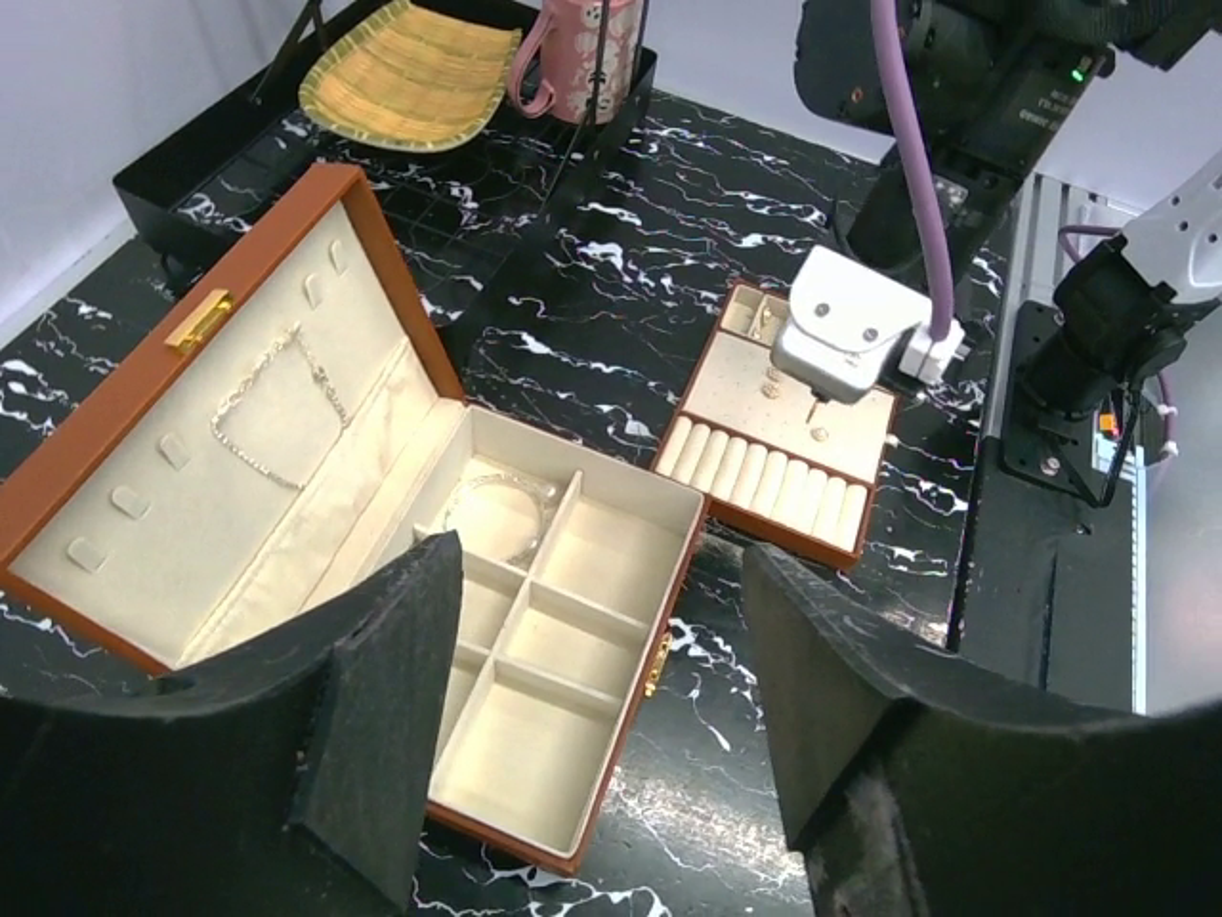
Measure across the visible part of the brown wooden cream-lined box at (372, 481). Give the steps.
Real size ≈ 29.1 cm
Edge pixels: (130, 356), (665, 632)
Size in the image = sqrt((665 - 130)^2 + (632 - 356)^2) = 602 px
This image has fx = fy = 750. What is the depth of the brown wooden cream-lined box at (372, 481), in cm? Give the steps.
Depth = focal length * real size / size in the image = 750 * 29.1 / 602 = 36.3 cm
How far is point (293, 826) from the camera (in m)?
0.071
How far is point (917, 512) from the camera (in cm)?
55.6
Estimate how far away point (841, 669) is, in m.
0.091
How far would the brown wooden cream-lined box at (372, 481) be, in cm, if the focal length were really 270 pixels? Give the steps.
Depth = focal length * real size / size in the image = 270 * 29.1 / 602 = 13.1 cm
